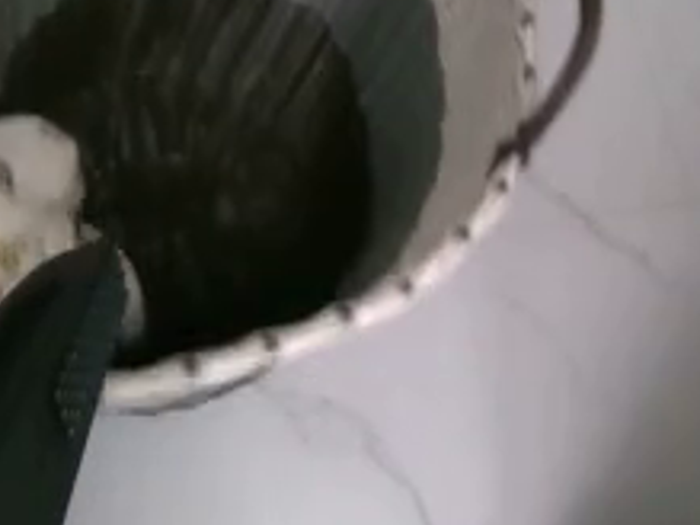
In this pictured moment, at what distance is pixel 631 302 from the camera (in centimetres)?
113.9

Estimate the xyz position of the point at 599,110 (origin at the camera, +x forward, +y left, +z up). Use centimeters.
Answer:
(119.8, -29.3, 17.8)

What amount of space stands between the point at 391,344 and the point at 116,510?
0.996 feet

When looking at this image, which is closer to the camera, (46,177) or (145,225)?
(46,177)

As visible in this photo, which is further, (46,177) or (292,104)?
(292,104)

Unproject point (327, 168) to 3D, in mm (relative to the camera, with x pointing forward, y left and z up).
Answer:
(989, 19, 89)

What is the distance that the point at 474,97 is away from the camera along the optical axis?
689mm

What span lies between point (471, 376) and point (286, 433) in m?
0.204

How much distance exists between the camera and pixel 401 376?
1022mm

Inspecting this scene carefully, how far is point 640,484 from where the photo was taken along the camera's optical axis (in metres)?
1.080

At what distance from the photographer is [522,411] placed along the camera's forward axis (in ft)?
3.464

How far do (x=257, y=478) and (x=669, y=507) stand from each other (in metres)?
0.454

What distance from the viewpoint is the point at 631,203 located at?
1.177 meters

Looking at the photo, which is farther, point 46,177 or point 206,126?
point 206,126

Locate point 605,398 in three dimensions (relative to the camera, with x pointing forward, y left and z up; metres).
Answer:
(1.095, -0.276, -0.146)

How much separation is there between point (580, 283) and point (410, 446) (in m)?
0.276

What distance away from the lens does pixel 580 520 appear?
1.046 m

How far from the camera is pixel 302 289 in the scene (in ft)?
3.237

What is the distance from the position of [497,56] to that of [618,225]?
557 millimetres

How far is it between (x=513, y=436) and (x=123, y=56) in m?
0.531

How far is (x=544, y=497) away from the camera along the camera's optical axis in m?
1.038
